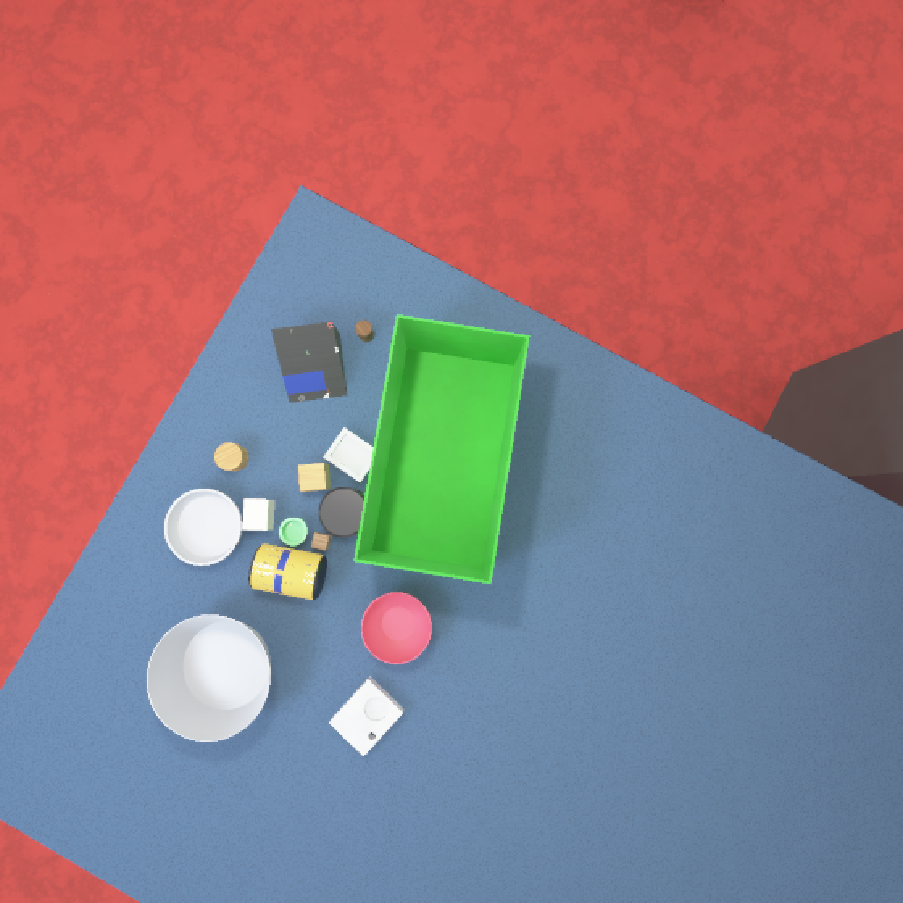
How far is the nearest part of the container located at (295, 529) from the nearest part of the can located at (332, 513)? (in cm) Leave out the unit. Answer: 2.6
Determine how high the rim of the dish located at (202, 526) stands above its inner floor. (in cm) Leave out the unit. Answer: 2.6
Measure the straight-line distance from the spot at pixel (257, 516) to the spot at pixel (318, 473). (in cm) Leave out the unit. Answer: 12.3
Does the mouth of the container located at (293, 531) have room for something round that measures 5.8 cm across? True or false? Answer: false
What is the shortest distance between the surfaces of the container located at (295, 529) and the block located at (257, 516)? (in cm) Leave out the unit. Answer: 1.5
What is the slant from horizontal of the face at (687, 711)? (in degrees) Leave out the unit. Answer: 0
